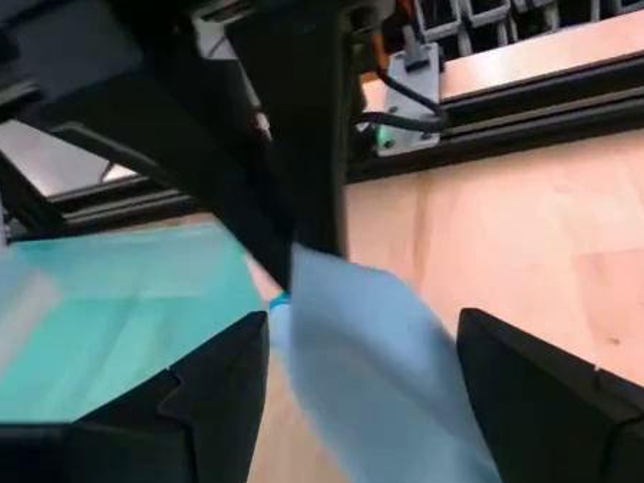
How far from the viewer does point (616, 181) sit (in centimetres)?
30.2

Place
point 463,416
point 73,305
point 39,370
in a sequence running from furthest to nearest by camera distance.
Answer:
point 73,305 > point 39,370 > point 463,416

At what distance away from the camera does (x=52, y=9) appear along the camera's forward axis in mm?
89

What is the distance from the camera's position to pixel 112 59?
88 millimetres

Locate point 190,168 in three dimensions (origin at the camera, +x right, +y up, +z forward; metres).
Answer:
(-0.030, 0.017, 0.106)

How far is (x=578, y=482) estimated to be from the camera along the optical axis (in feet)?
0.210

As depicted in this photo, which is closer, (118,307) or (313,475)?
(313,475)

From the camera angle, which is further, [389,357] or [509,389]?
[389,357]

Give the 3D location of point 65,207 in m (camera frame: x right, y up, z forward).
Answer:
(-0.297, 0.040, 0.531)

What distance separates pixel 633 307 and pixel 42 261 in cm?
43.7

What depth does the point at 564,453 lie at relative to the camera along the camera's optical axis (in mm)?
67

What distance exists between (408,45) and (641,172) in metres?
0.267

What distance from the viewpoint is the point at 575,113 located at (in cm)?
33.7

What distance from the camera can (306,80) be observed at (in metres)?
0.094

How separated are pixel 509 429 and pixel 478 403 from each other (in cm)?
1.2

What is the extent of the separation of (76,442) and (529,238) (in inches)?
11.78

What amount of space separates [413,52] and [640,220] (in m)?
0.282

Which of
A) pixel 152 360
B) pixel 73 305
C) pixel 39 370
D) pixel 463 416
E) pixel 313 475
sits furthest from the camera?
pixel 73 305

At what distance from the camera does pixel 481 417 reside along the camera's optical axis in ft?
0.308

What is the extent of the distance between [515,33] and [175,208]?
1.730 metres

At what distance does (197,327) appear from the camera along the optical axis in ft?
1.120

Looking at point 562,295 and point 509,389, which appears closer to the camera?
point 509,389

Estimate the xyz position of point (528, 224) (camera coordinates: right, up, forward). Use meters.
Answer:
(0.134, 0.011, 0.302)
